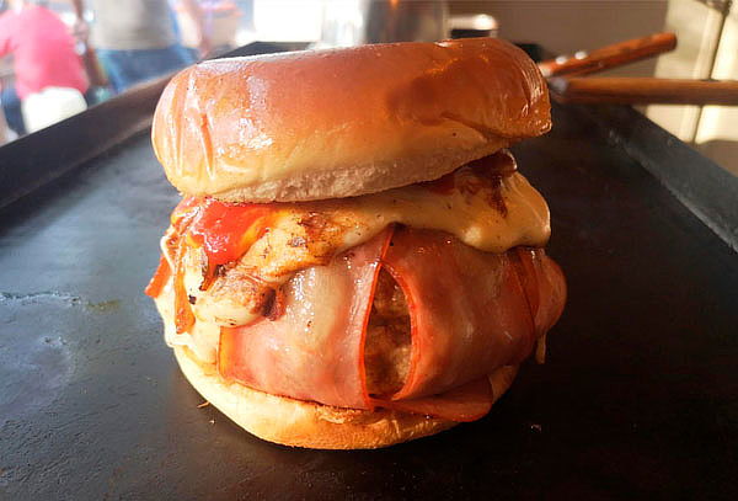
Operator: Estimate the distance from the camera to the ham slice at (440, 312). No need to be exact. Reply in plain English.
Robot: The ham slice at (440, 312) is at a depth of 244 millimetres.
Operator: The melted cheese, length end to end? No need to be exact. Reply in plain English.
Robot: The true length of the melted cheese, not its pixel size, is 105 millimetres.
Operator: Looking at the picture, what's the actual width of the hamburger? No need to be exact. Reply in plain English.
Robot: The width across the hamburger works out to 120 millimetres.
